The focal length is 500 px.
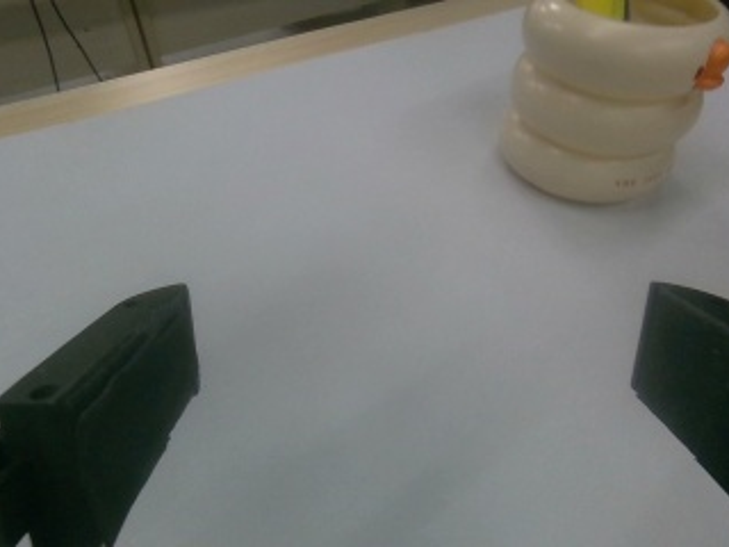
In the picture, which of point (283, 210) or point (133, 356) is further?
point (283, 210)

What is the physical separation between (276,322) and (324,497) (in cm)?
8.2

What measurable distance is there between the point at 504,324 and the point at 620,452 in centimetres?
6.9

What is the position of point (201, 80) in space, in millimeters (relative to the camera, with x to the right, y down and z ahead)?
(-143, -169, 433)

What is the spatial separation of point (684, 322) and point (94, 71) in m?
1.523

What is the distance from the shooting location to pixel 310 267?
0.827 ft

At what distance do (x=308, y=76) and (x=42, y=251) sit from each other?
23.5cm

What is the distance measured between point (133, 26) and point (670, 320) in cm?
152.0

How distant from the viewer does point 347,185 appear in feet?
0.980

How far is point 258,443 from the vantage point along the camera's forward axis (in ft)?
0.620

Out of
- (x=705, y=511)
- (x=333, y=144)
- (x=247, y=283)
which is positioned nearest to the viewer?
(x=705, y=511)

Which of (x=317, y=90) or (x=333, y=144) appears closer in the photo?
(x=333, y=144)

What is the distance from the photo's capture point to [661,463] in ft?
0.607

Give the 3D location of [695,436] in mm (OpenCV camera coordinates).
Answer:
(55, 27, 81)

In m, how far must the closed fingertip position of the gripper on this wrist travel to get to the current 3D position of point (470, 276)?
0.143

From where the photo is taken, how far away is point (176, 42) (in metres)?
1.388

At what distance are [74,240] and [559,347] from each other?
251mm

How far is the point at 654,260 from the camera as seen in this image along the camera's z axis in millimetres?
259

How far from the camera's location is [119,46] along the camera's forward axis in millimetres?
1293

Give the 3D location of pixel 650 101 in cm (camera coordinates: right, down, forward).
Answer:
(13.8, -8.3, 23.7)

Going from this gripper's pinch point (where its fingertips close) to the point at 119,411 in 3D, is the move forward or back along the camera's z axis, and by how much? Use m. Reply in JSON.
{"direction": "back", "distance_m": 0.044}

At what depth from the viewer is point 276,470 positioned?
18.2 cm

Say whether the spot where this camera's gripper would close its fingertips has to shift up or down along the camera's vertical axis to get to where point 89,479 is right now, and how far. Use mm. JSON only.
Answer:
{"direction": "down", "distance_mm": 19}

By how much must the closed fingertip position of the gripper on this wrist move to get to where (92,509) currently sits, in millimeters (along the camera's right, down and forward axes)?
(-45, 23, -51)

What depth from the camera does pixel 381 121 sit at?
349 millimetres

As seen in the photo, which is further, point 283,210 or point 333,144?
point 333,144

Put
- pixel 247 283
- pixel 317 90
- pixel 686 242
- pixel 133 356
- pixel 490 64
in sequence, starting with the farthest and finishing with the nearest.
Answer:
pixel 490 64, pixel 317 90, pixel 686 242, pixel 247 283, pixel 133 356
